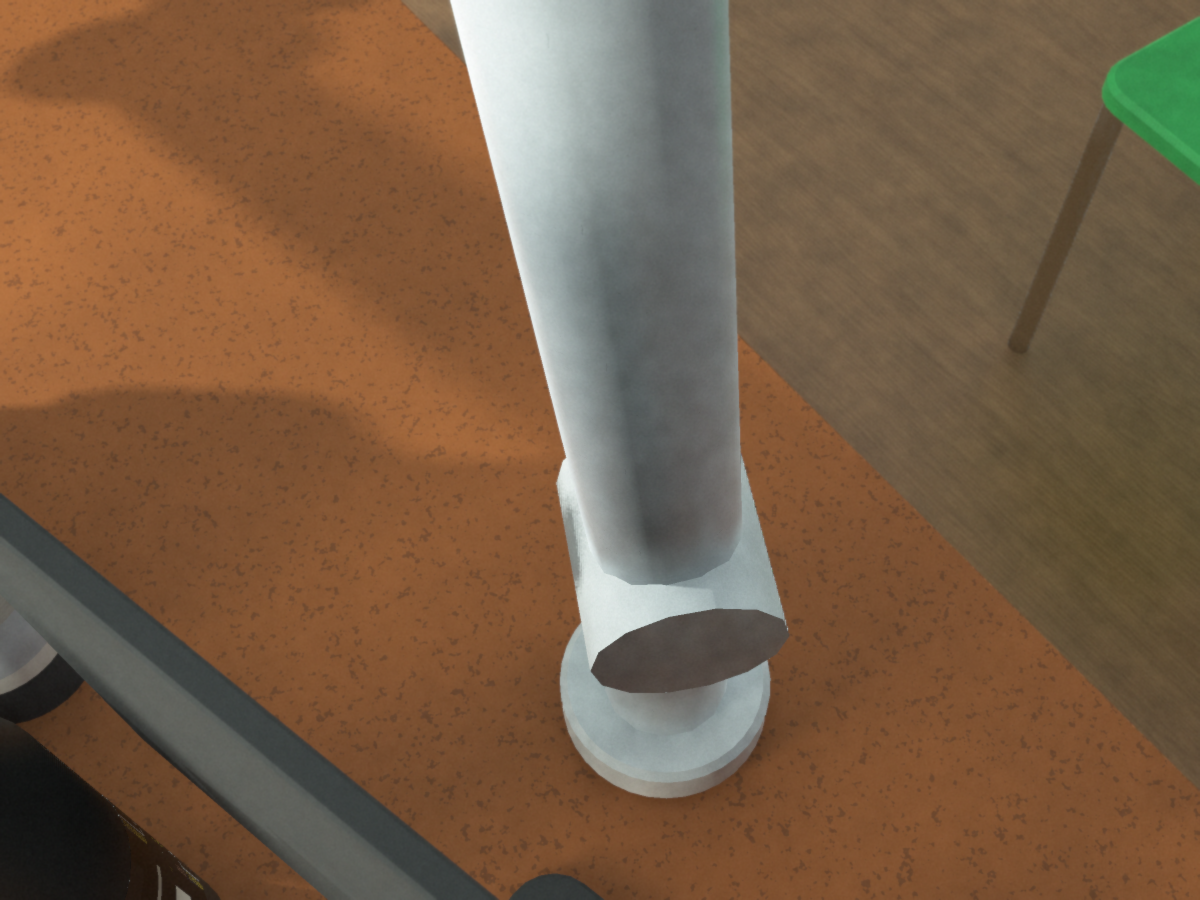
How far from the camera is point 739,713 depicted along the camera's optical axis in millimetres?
689

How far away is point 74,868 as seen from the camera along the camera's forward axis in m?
0.486

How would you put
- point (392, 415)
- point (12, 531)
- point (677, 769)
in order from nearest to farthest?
point (12, 531), point (677, 769), point (392, 415)

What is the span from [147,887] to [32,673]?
0.195 metres

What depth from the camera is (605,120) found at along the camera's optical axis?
307mm

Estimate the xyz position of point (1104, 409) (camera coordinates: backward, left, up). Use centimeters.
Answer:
(-169.9, -64.3, 5.2)

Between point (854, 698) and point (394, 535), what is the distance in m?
0.281

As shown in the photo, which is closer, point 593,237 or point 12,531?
point 12,531

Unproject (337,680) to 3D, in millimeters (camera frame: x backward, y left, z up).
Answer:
(-742, 146, -128)

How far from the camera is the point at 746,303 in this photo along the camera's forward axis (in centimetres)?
180.3

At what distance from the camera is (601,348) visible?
0.389 metres

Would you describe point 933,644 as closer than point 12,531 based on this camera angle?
No

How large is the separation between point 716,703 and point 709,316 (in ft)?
1.101

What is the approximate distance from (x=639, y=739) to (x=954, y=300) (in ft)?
4.108

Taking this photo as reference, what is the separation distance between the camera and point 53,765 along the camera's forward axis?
48.4cm

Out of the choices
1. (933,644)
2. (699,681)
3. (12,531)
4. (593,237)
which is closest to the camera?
(12,531)

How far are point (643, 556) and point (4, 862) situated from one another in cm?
24.6

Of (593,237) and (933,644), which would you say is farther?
(933,644)

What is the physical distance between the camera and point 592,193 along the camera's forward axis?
329 mm

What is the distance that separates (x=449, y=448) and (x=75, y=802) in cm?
36.6

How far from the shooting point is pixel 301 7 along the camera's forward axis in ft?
3.370

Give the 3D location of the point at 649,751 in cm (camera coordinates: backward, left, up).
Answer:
(-68.0, -2.5, -15.4)

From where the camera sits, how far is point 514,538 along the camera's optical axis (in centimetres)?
78.5
